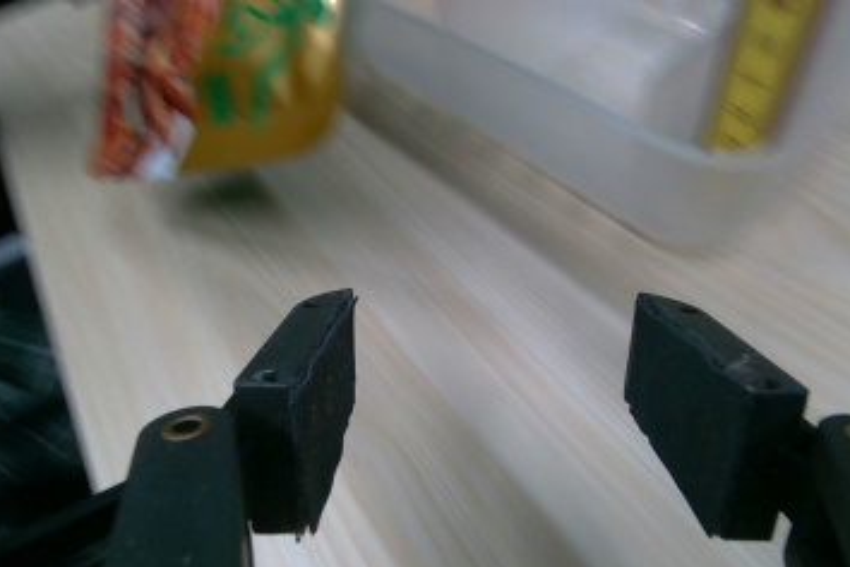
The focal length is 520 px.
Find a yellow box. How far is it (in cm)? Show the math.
Position in the image: (762, 66)
Edges: (725, 61), (789, 83)
Size in the image = √((789 - 725)² + (83 - 61)²) = 68 px
True size ≈ 1.9 cm
Depth = focal length · true size / size in the image = 520 · 1.9 / 68 = 14.5 cm
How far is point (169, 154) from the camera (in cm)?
18.9
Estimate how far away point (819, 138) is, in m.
0.21
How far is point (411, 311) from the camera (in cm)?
18.9
